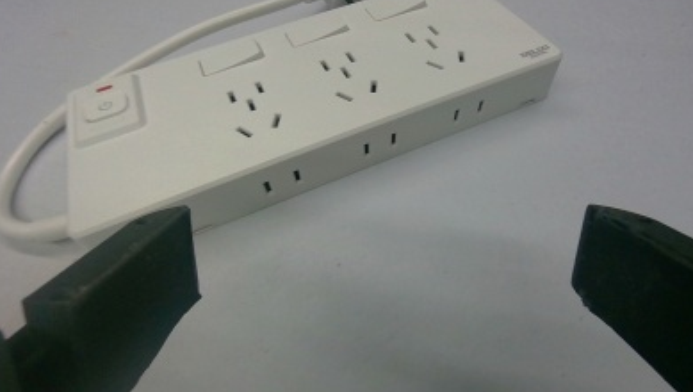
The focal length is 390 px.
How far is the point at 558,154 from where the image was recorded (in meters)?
0.169

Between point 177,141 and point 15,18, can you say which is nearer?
point 177,141

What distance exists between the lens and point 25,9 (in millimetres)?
275

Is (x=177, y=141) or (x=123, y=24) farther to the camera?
(x=123, y=24)

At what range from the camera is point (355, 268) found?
0.476 ft

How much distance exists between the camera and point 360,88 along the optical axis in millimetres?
165

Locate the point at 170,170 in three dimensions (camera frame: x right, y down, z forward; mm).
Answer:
(-67, -10, 147)

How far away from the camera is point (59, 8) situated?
0.273 m

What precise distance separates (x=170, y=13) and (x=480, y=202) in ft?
0.772

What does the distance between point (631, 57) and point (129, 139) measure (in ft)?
0.811

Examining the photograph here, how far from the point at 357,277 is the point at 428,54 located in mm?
105

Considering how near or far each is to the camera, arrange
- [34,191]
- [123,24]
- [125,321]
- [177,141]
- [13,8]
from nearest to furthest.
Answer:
[125,321], [177,141], [34,191], [123,24], [13,8]

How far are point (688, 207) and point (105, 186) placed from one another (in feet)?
0.733

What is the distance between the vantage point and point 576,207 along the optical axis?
15.3 cm

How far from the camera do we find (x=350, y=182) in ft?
0.551

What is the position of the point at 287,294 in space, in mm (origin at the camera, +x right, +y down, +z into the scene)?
(-21, 36, 141)

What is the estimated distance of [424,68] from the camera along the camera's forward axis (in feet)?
0.558

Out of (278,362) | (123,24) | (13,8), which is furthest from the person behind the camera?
(13,8)

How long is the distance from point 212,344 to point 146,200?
56mm

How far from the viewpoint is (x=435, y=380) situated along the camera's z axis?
0.121 m

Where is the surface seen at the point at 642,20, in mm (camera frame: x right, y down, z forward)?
(168, -100, 218)

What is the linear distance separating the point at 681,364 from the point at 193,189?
14.0 cm

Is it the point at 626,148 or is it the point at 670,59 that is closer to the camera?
the point at 626,148
